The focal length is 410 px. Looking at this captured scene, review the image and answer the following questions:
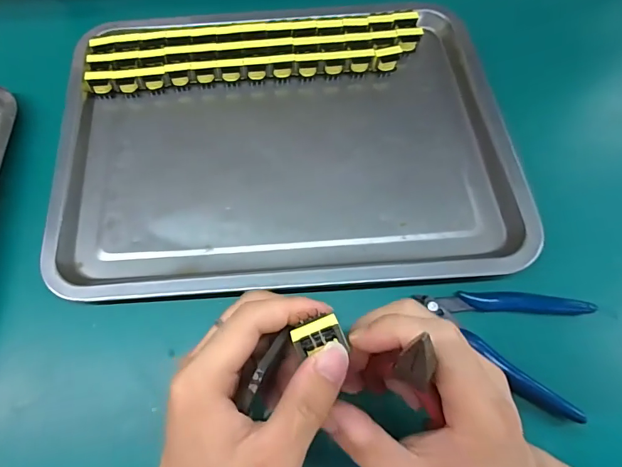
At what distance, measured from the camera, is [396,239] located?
1.131ft

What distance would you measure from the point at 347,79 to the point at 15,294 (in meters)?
0.35

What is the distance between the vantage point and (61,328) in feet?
0.98

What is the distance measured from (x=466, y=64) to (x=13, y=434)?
18.51 inches

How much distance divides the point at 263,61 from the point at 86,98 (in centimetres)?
17.1

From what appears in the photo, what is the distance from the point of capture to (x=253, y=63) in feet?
1.22

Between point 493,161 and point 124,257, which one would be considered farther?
point 493,161

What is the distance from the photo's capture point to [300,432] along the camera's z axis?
7.52 inches

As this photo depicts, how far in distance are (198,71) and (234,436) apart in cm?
30.6

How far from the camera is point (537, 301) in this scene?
328 millimetres

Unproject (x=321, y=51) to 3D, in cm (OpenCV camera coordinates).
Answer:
(0.9, -17.4, 38.5)

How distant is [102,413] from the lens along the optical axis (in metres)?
0.29

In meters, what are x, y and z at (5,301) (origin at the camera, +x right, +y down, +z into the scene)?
(-0.232, 0.051, 0.290)

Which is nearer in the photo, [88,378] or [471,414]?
[471,414]

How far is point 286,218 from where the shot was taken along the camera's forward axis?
1.110 feet

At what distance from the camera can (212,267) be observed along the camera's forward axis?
322 mm

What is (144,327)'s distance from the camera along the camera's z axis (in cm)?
31.7

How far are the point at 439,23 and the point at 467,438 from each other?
37.2 centimetres

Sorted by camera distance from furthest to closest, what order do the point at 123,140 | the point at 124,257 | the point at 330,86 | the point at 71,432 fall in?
1. the point at 330,86
2. the point at 123,140
3. the point at 124,257
4. the point at 71,432

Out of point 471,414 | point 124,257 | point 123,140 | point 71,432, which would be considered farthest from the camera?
point 123,140

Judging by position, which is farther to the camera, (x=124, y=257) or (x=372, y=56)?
(x=372, y=56)

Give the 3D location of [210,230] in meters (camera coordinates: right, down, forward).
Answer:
(-0.084, -0.004, 0.335)

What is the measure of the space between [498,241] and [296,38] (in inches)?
9.75
